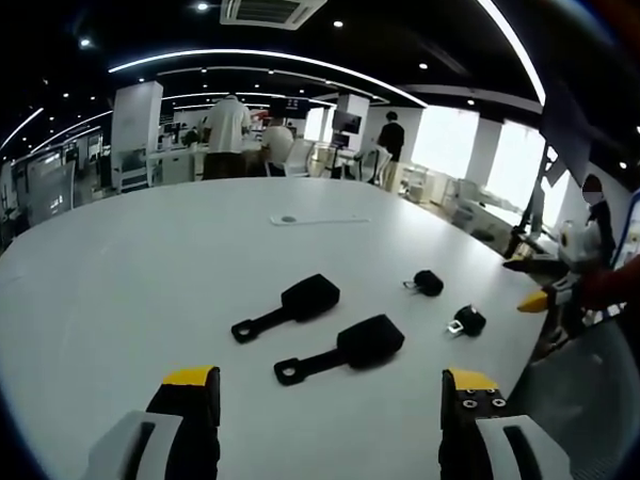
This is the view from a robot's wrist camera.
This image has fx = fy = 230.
1. What's the distance to the spot at pixel 411,393 from the camera position?
21 cm
2. please estimate depth for the spot at pixel 347,123
342 cm
3. farther from camera: the spot at pixel 211,364 or the spot at pixel 480,173?
the spot at pixel 480,173
4. distance the spot at pixel 480,173 and the spot at pixel 305,174
334 cm
5. how far away is the spot at pixel 245,116 from the camera in this shot
243 cm
6. Relative to the camera, is the spot at pixel 269,217 nearer than the spot at pixel 305,174? Return a boolean.
true
7. What distance separates the spot at pixel 245,116 from the spot at pixel 347,123?
173 cm
